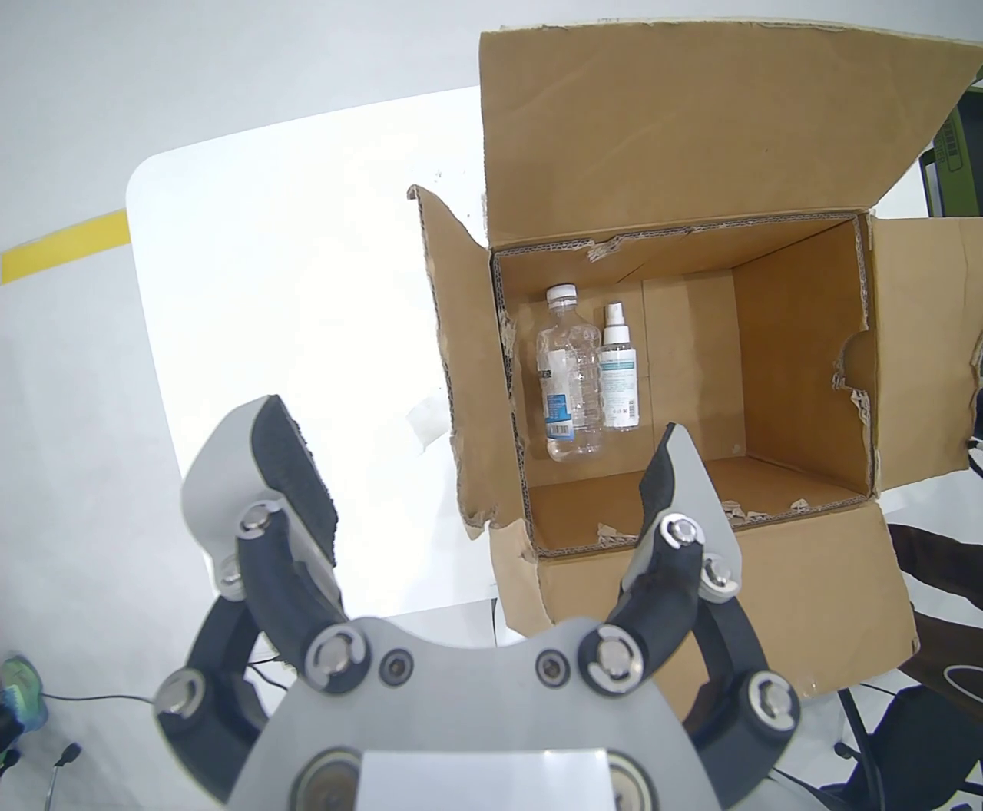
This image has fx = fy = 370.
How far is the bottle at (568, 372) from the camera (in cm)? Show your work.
Real span ~ 6.4 cm
Endpoints: (538, 373), (598, 372)
Apparent span = sqrt((598 - 538)**2 + (373 - 372)**2) = 60 px
Distance = focal length * real span / apparent span = 370 * 6.4 / 60 = 39.5 cm
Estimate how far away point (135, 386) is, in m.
1.01
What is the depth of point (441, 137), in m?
0.40
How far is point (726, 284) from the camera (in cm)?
42.3
